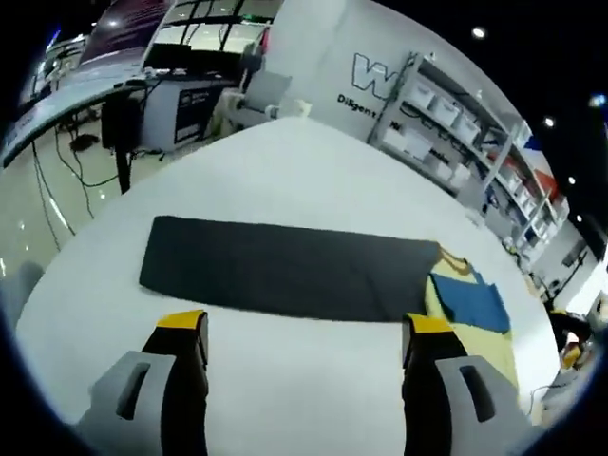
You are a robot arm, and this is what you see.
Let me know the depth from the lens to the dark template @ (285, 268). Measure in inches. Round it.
8 in
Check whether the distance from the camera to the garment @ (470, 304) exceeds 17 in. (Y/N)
N
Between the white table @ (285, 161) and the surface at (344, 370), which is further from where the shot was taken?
the white table @ (285, 161)
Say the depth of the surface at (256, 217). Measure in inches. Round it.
9 in
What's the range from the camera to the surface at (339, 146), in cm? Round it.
65 cm
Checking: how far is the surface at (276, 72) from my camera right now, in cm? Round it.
184 cm
